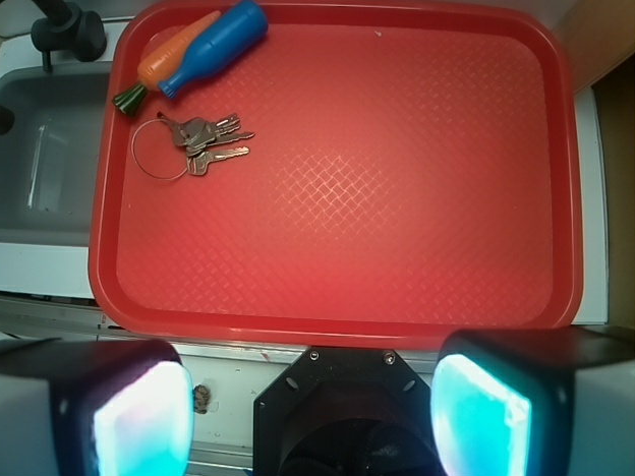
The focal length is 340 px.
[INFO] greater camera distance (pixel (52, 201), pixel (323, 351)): Pixel (52, 201).
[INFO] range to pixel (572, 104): 297 mm.
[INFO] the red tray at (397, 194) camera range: 294 mm.
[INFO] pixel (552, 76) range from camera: 302 mm.
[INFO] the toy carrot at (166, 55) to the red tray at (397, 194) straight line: 235 mm.
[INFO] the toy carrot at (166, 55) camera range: 278 mm.
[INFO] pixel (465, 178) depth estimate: 296 mm.
